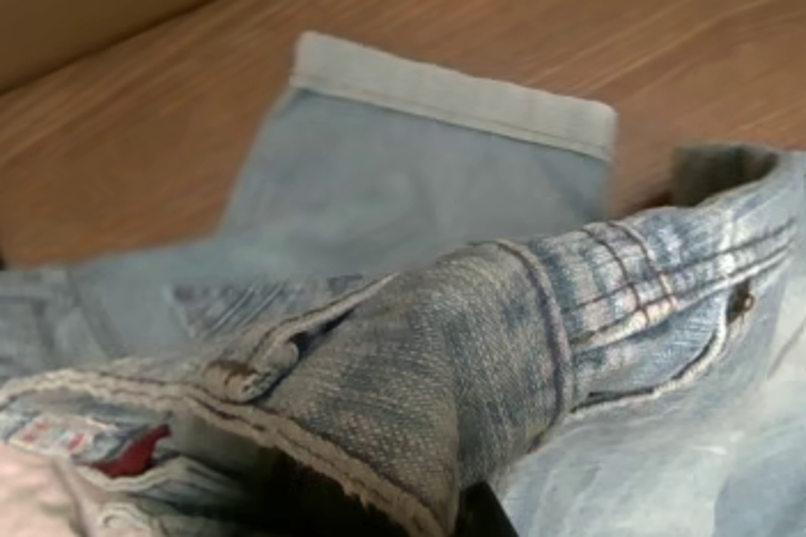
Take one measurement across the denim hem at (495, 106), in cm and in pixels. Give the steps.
Real span: about 19.8 cm
Endpoints: (297, 57), (611, 135)
Span in the image = sqrt((611 - 297)^2 + (135 - 57)^2) = 324 px
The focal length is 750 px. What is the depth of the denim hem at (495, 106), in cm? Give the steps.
Depth = focal length * real span / span in the image = 750 * 19.8 / 324 = 45.8 cm
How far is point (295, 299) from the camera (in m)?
0.43
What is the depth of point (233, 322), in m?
0.43
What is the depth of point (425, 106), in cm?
45.4
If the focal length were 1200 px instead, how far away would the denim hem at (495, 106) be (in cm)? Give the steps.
Depth = focal length * real span / span in the image = 1200 * 19.8 / 324 = 73.3 cm
